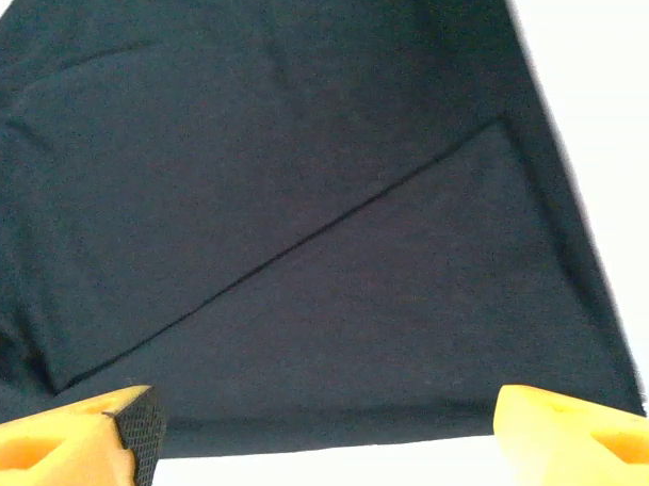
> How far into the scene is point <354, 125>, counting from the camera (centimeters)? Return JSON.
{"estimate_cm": 19.8}
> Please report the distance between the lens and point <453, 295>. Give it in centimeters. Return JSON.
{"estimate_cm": 18.4}
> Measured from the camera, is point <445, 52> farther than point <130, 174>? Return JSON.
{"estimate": false}
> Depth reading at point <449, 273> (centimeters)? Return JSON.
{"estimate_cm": 18.4}
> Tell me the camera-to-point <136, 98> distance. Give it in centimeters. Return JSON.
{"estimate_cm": 27.8}
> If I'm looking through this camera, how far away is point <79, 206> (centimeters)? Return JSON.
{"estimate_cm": 32.9}
